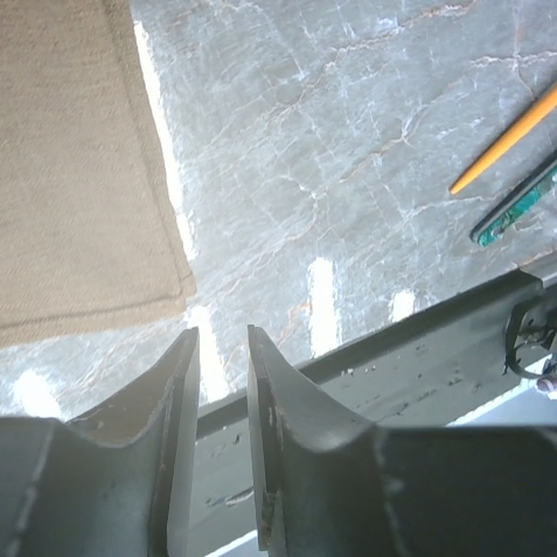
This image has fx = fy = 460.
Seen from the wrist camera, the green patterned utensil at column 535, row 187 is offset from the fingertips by 0.18 m to the right.
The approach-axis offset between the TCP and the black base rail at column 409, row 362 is 0.07 m.
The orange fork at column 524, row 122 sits 0.21 m from the gripper's fingertips.
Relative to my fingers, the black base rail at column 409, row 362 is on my right.
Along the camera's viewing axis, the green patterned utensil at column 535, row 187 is 0.26 m out.
